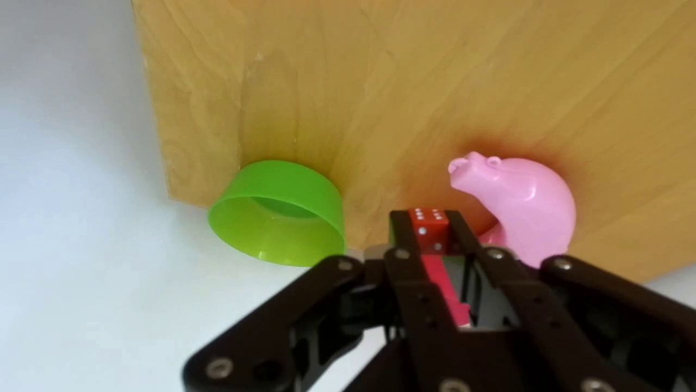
1. Which one is more distant from the lens: the spot at (8, 135) or the green bowl at (282, 177)?
spot at (8, 135)
2. What's the depth of the spot at (169, 172) in this frame? (in metres) A rough figure will do. Number only.
0.38
3. Distance between the green bowl at (282, 177) and the spot at (529, 167) please
(in metres) A rough figure will do. Number only.
0.18
4. Report the point-to-point distance between the spot at (8, 135) and the spot at (320, 21). (in metres) A rough figure will do. Number only.
0.37
5. Estimate depth: the spot at (320, 21). (in metres) A rough figure will do. Number only.
0.22
6. Say the depth of the spot at (412, 103). (in metres) A rough figure will do. Number only.
0.26
7. How far away does the spot at (342, 172) sit from the point where this was shot? (in metres) A rough figure will do. Number only.
0.34
8. What is the depth value of the spot at (501, 118)? (in metres) A rough figure will do. Number only.
0.26
